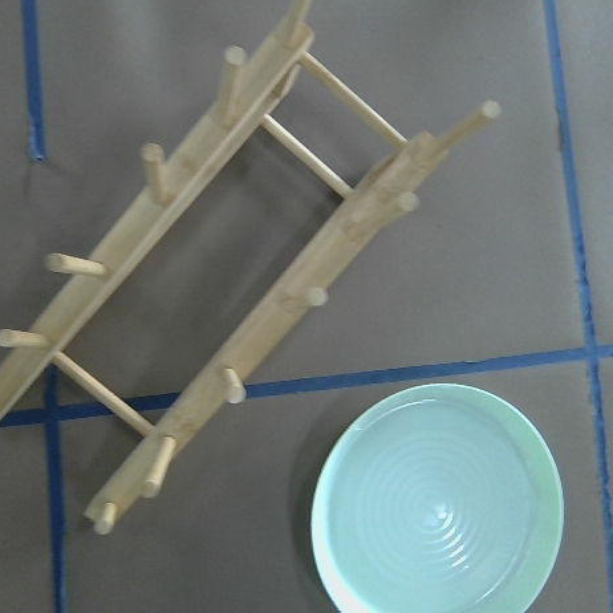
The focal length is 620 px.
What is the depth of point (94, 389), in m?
0.412
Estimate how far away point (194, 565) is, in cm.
41.9
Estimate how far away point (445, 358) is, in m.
0.458
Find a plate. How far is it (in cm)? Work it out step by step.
Location: (437, 507)
Opposite edges: (315, 498), (561, 498)
Apparent span = 561 - 315 = 246 px
Real span ≈ 18.4 cm
Distance from the camera = focal length * real span / apparent span = 620 * 18.4 / 246 = 46.4 cm
